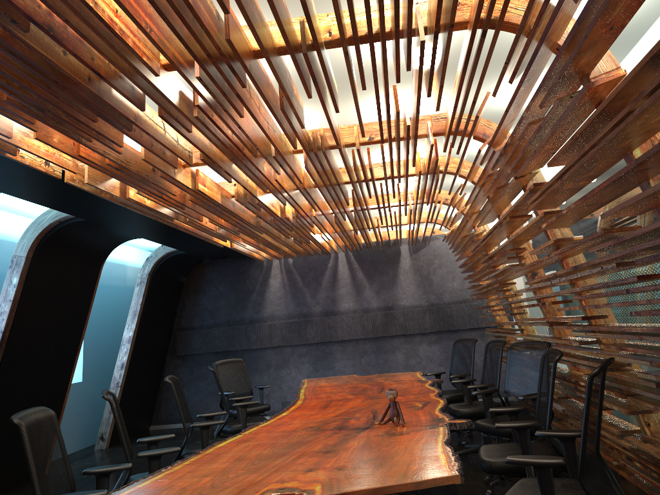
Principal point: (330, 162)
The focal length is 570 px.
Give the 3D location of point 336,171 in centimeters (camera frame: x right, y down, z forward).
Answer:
(6, 9, 548)

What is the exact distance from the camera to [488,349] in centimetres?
654

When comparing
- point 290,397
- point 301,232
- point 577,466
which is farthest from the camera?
point 290,397

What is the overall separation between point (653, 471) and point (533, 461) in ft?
5.75

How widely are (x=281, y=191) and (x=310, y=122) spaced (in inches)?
30.6

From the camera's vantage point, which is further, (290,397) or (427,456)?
(290,397)

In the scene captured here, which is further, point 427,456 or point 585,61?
point 427,456

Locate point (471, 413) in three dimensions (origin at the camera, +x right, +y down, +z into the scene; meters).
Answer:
(1.48, 2.62, 5.91)

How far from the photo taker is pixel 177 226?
7.17 m

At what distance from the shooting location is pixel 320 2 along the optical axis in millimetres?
3700

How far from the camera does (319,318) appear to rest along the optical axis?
10827 mm

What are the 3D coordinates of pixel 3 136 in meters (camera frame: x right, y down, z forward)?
(-2.17, -0.17, 3.75)

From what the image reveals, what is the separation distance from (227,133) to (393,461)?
2.35 m

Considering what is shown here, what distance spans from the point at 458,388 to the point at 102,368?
21.0ft

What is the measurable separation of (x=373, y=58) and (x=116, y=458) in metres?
7.77

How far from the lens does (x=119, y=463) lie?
308 inches

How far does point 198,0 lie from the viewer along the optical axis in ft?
8.40

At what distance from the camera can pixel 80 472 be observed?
751 centimetres

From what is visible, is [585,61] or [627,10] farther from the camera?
[585,61]

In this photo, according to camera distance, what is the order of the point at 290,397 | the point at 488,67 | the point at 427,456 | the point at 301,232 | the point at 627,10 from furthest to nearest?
the point at 290,397 > the point at 301,232 > the point at 488,67 > the point at 427,456 > the point at 627,10

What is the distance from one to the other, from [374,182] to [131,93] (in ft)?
9.77

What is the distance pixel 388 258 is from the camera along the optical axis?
11.0 metres

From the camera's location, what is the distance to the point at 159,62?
10.2 ft
